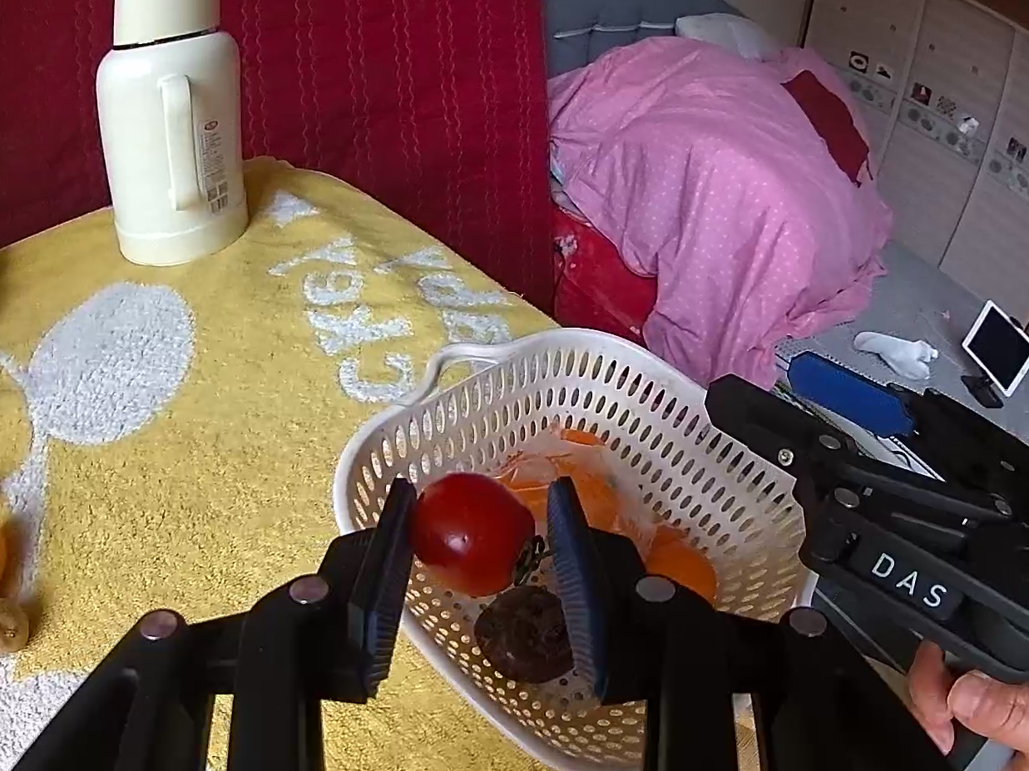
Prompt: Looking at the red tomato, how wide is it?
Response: roughly 3.0 cm

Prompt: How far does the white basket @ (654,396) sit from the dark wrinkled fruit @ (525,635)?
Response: I get 12.6 cm.

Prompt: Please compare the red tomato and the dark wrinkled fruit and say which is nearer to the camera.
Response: The red tomato is closer.

